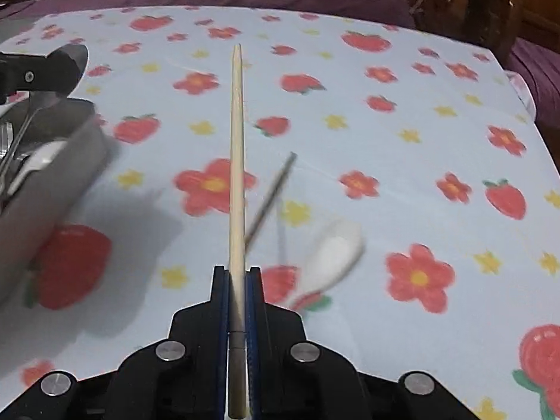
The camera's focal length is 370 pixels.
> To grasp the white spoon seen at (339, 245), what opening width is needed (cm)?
About 3.0 cm.
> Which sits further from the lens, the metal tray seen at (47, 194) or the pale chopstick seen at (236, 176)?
The metal tray.
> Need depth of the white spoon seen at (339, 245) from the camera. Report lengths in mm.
About 253 mm.
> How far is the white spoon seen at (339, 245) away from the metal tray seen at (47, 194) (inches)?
About 8.9 in.
